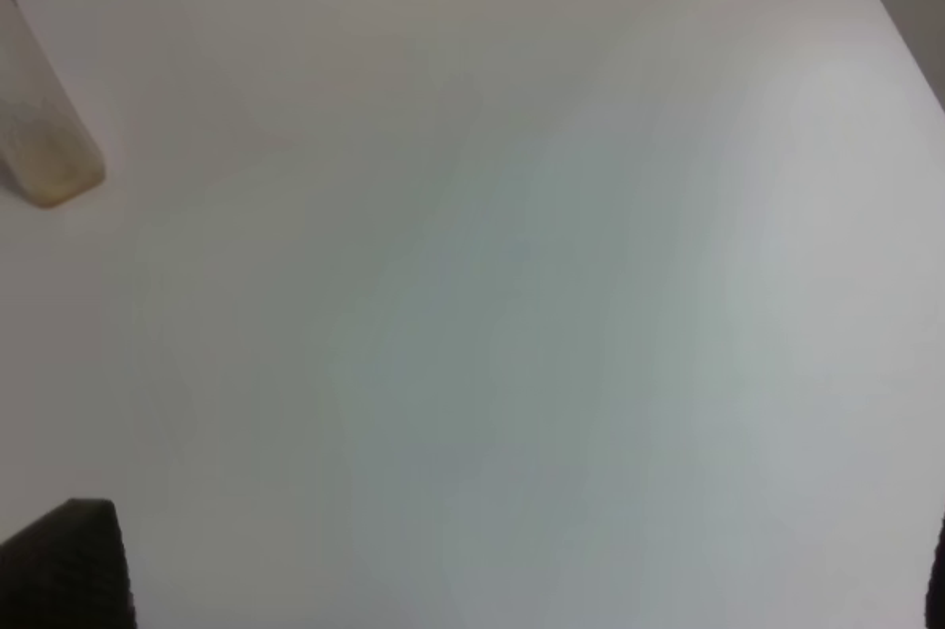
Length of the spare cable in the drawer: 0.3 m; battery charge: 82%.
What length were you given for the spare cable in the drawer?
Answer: 0.3 m
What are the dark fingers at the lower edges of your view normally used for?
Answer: Gripping and holding objects.
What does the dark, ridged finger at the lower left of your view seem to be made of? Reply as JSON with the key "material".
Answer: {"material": "rubber"}
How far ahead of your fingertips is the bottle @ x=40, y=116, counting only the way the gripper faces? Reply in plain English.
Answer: The bottle @ x=40, y=116: 15.2 inches.
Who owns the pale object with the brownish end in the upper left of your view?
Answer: Can't tell from a photo.
